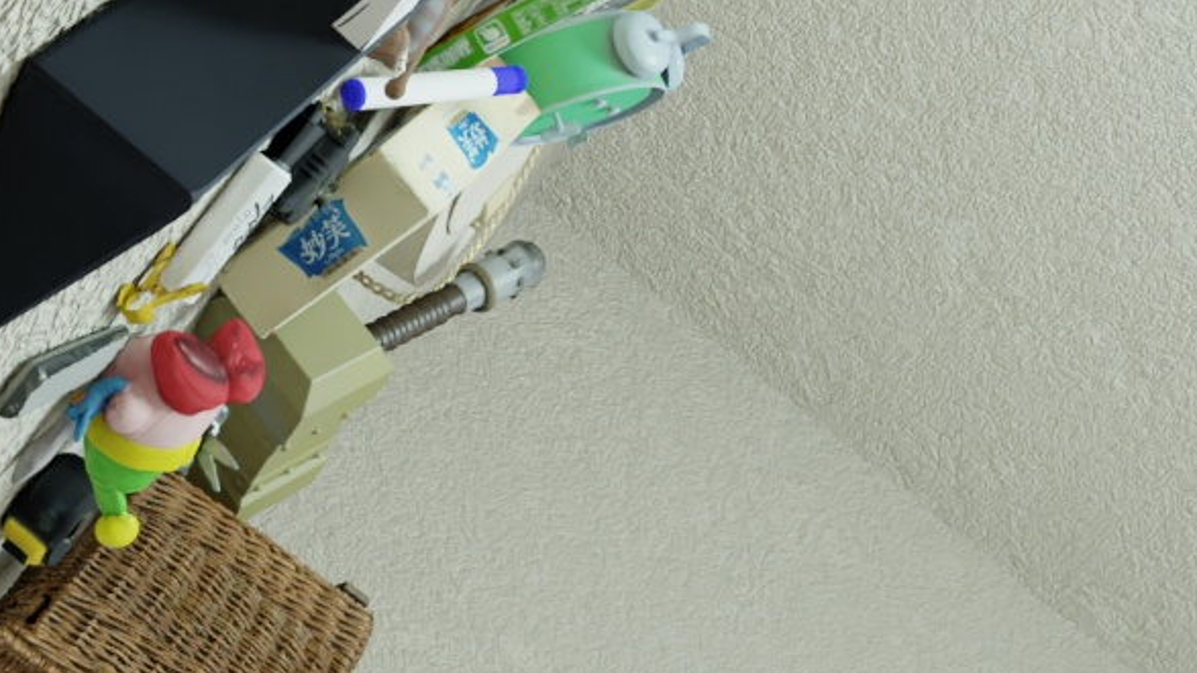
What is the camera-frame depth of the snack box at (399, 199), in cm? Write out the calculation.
Opposite edges: (254, 332), (539, 107)
Actual span across the line of sight ≈ 23.2 cm
Span in the image = √((539 − 254)² + (332 − 107)²) = 363 px
Focal length ≈ 1870 px
Depth = focal length × actual span ÷ span in the image = 1870 × 23.2 ÷ 363 = 119.5 cm
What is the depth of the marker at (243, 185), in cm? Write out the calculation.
Opposite edges: (321, 105), (171, 289)
Actual span across the line of sight ≈ 12.6 cm
Span in the image = √((321 − 171)² + (289 − 105)²) = 237 px
Depth = focal length × actual span ÷ span in the image = 1870 × 12.6 ÷ 237 = 99.4 cm
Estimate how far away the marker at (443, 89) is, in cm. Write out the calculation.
Opposite edges: (335, 97), (528, 79)
Actual span across the line of sight ≈ 11.7 cm
Span in the image = √((528 − 335)² + (97 − 79)²) = 194 px
Depth = focal length × actual span ÷ span in the image = 1870 × 11.7 ÷ 194 = 112.8 cm
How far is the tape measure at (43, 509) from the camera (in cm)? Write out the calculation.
Opposite edges: (85, 460), (6, 549)
Actual span across the line of sight ≈ 7.1 cm
Span in the image = √((85 − 6)² + (549 − 460)²) = 119 px
Depth = focal length × actual span ÷ span in the image = 1870 × 7.1 ÷ 119 = 111.6 cm
